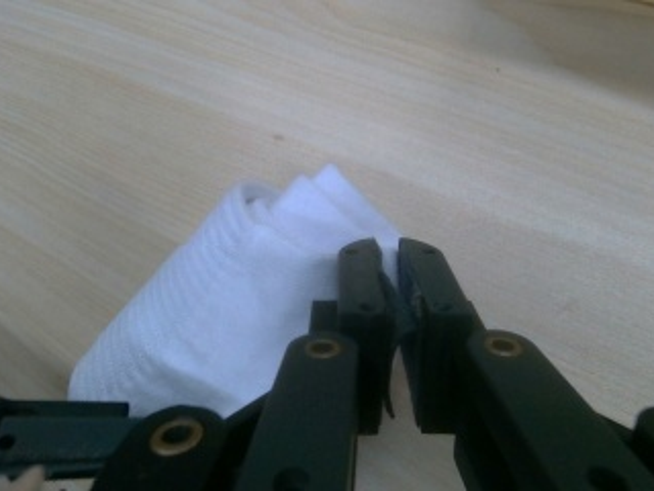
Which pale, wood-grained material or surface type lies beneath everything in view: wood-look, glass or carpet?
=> Wood-look
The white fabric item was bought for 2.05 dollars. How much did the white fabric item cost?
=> 2.05 dollars
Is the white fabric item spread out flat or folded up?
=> It is folded up into a bundle.
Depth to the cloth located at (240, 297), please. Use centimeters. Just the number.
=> 9.0
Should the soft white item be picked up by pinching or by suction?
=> Pinching
